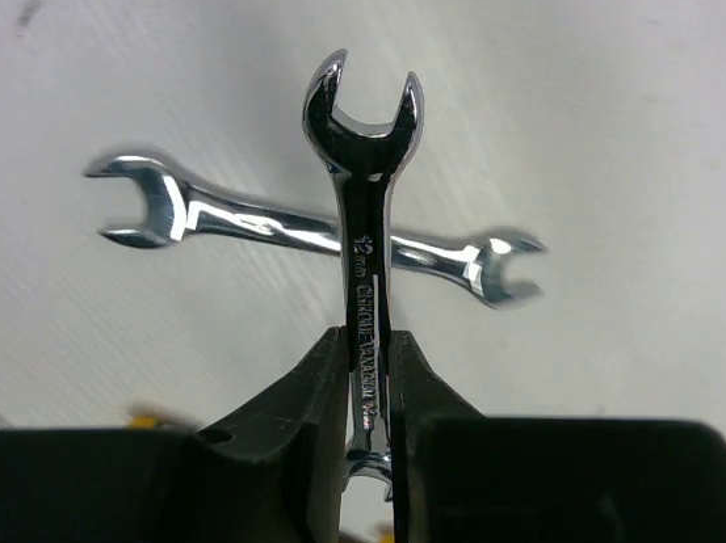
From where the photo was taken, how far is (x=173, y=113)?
170mm

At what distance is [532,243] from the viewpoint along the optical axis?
20.4 centimetres

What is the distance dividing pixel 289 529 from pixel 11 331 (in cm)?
18.3

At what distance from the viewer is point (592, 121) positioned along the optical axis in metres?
0.185

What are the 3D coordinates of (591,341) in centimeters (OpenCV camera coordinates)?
(10.5, 3.2, 22.9)

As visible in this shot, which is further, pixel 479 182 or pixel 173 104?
pixel 479 182

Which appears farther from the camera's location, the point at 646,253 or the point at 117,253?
the point at 646,253

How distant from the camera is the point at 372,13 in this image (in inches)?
6.44

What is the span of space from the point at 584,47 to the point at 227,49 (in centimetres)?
11.9

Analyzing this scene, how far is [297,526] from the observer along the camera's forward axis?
2.65 inches

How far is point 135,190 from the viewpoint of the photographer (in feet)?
0.588

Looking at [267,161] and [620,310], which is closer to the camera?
[267,161]

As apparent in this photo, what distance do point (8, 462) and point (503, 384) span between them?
22.2 centimetres

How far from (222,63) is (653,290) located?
0.196 metres

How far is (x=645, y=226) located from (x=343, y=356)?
0.497 feet

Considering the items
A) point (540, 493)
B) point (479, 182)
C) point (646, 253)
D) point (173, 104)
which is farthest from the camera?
point (646, 253)

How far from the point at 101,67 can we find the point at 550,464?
177 millimetres

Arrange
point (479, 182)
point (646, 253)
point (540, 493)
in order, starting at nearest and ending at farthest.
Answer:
point (540, 493) < point (479, 182) < point (646, 253)

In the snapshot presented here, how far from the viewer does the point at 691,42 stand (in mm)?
176

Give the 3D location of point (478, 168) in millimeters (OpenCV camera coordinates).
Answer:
(43, -38, 188)

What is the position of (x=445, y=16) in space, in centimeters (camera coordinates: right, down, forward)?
(2.7, -8.2, 16.6)

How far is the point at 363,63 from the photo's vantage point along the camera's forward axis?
169mm

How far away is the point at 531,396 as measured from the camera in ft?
0.784
